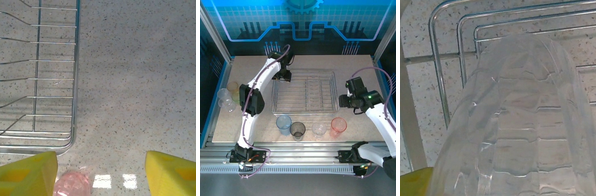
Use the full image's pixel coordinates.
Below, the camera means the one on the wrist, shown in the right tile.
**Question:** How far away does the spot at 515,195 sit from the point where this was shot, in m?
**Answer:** 0.06 metres

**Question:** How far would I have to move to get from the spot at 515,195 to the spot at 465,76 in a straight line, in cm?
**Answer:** 17 centimetres

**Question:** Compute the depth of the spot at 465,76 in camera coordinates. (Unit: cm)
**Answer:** 22 centimetres

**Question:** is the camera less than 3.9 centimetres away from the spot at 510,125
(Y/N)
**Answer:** N

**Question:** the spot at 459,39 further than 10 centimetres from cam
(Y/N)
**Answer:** Y

